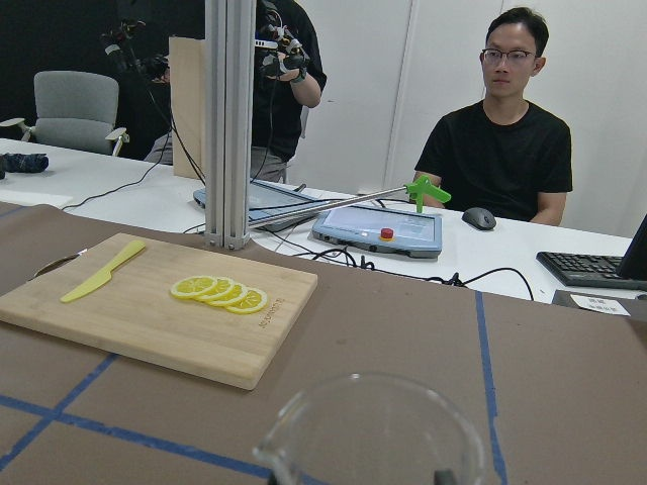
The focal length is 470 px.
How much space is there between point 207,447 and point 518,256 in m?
0.91

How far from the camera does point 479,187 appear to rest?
160.2 centimetres

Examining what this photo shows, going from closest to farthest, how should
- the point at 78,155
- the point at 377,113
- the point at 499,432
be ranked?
the point at 499,432, the point at 78,155, the point at 377,113

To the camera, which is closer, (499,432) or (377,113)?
(499,432)

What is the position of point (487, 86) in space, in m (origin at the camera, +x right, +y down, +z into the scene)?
(0.530, -0.503, 1.521)

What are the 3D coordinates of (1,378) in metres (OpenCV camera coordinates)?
(-0.315, 0.134, 0.453)

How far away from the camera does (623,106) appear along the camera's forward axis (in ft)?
7.40

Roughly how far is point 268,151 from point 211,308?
1204 mm

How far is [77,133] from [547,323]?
256.6 cm

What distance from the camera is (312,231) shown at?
107.9 cm

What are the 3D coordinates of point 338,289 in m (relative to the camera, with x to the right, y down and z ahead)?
(0.019, 0.070, 0.674)

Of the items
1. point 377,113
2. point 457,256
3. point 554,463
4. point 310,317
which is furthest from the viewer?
point 377,113

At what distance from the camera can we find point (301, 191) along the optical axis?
133.8 centimetres

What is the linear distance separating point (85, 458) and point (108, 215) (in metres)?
0.82

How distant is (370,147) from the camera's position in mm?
2574

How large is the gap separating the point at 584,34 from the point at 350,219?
1.80m

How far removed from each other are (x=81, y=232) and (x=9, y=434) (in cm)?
43.1

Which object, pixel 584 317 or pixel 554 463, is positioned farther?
pixel 584 317

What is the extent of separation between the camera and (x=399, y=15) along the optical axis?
2301 millimetres

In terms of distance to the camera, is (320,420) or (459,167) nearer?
(320,420)

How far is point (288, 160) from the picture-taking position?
5.930ft

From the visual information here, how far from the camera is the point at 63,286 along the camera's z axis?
1.904 ft

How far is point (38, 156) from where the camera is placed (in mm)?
1327
